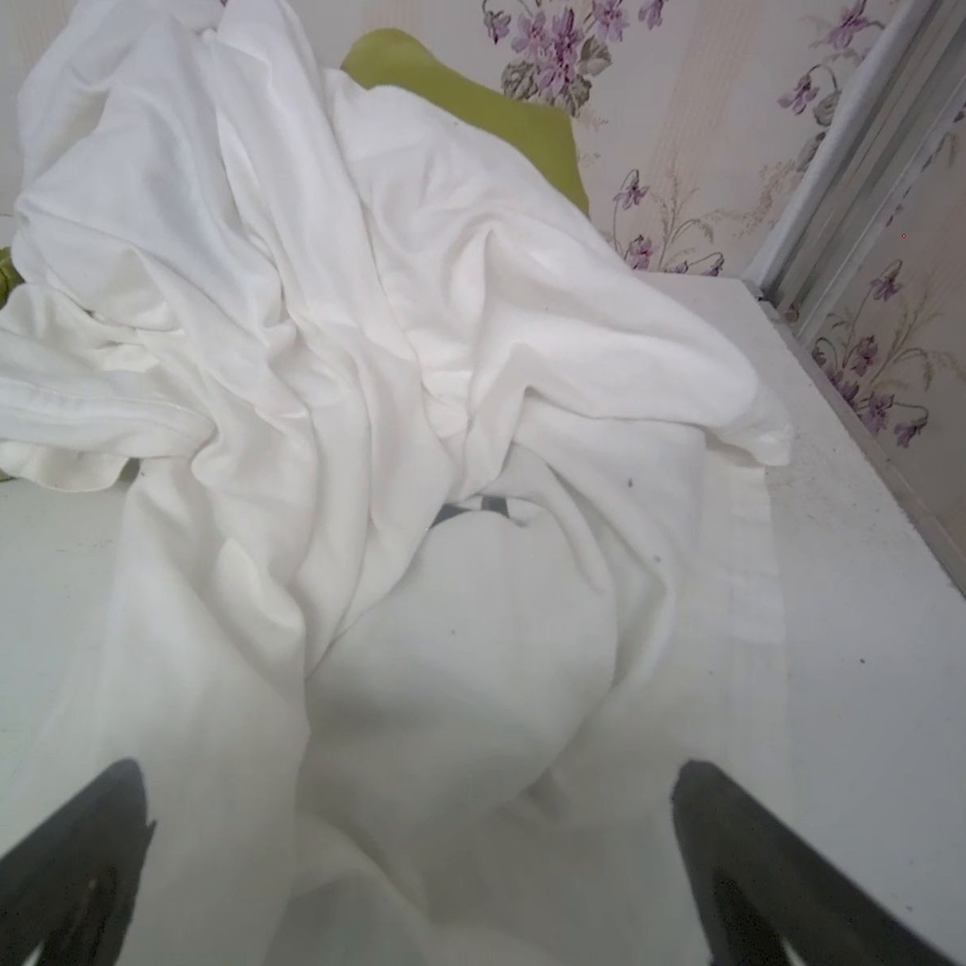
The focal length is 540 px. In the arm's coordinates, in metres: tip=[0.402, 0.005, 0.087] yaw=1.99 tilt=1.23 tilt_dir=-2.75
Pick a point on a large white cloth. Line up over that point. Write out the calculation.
Large white cloth: pixel (317, 310)
Going straight down, the gripper lands at: (386, 863)
Gap right in the image ≈ -0.029 m
Gap up in the image ≈ 0.158 m
Image right, in the arm's axes = (cos(yaw), sin(yaw)) = (cos(1.99), sin(1.99)) = (-0.407, 0.913)
Image up, in the arm's axes = (-sin(yaw), cos(yaw)) = (-0.913, -0.407)
Move = gap right × image right + gap up × image up = -0.029 × (-0.407, 0.913) + 0.158 × (-0.913, -0.407) = (-0.132, -0.091) m
Goal = tip + move = (0.402, 0.005) + (-0.132, -0.091) = (0.270, -0.086) m
Length of the move = √((-0.132)² + (-0.091)²) = 0.160 m
Lined up before the move (within 0.02 m)? 0.160 ≥ 0.02, so no
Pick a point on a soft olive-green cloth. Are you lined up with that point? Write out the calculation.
Soft olive-green cloth: pixel (387, 58)
Going straight down, the gripper lands at: (386, 863)
Gap right in the image ≈ -0.006 m
Gap up in the image ≈ 0.265 m
Image right, in the arm's axes = (cos(yaw), sin(yaw)) = (cos(1.99), sin(1.99)) = (-0.407, 0.913)
Image up, in the arm's axes = (-sin(yaw), cos(yaw)) = (-0.913, -0.407)
Move = gap right × image right + gap up × image up = -0.006 × (-0.407, 0.913) + 0.265 × (-0.913, -0.407) = (-0.240, -0.113) m
Goal = tip + move = (0.402, 0.005) + (-0.240, -0.113) = (0.162, -0.108) m
Length of the move = √((-0.240)² + (-0.113)²) = 0.265 m
Lined up (within 0.02 m)? 0.265 ≥ 0.02, so no
